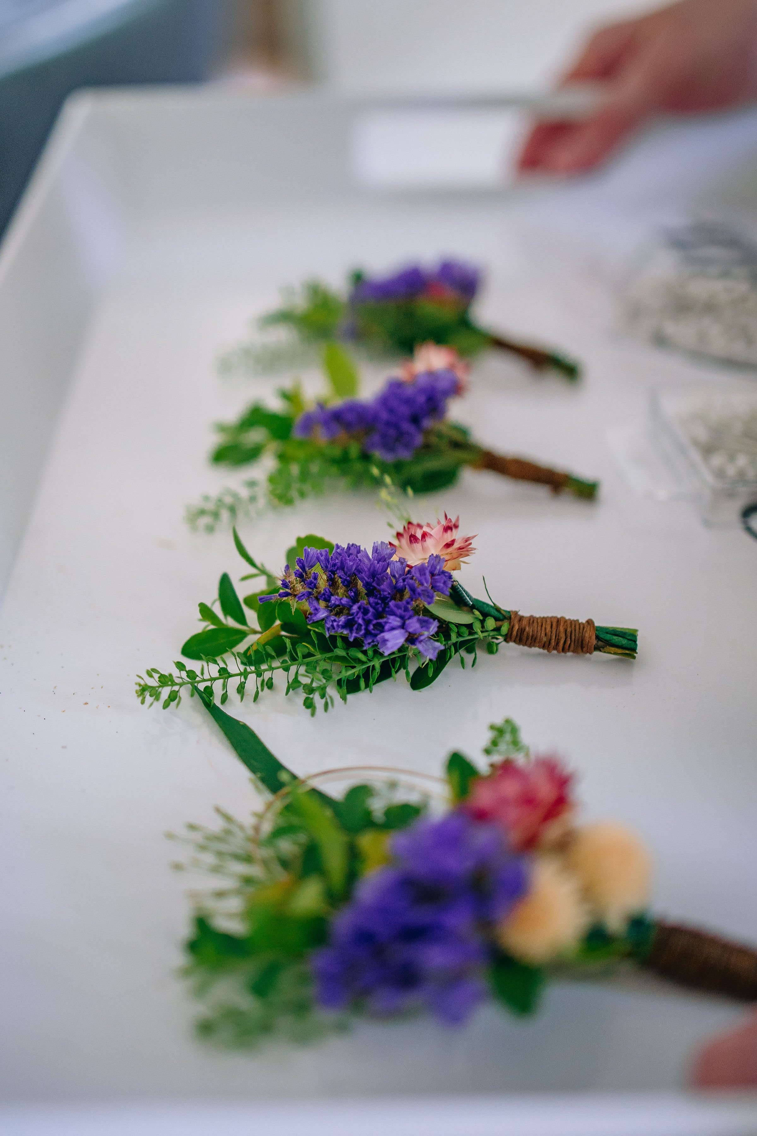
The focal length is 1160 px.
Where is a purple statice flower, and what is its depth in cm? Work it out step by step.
Location: (422, 922)
Edge pixels: (338, 1009), (500, 831)
Size in pixels = √((500 - 338)² + (1009 - 831)²) = 241 px
Real size ≈ 4.4 cm
Distance = focal length × real size / size in pixels = 1160 × 4.4 / 241 = 21.2 cm
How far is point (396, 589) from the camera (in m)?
0.288
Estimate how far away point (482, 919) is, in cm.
21.3
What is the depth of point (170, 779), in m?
0.286
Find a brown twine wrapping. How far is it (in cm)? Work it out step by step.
Location: (552, 633)
Edge pixels: (508, 628), (595, 638)
Size in pixels = √((595 - 508)² + (638 - 628)²) = 88 px
Real size ≈ 2.3 cm
Distance = focal length × real size / size in pixels = 1160 × 2.3 / 88 = 30.3 cm
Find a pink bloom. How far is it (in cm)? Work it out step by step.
Location: (523, 800)
Edge pixels: (464, 809), (570, 792)
Size in pixels = √((570 - 464)² + (809 - 792)²) = 107 px
Real size ≈ 2.0 cm
Distance = focal length × real size / size in pixels = 1160 × 2.0 / 107 = 21.7 cm
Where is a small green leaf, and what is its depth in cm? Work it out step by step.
Location: (325, 836)
Edge pixels: (305, 791), (343, 891)
Size in pixels = √((343 - 305)² + (891 - 791)²) = 107 px
Real size ≈ 2.2 cm
Distance = focal length × real size / size in pixels = 1160 × 2.2 / 107 = 23.9 cm
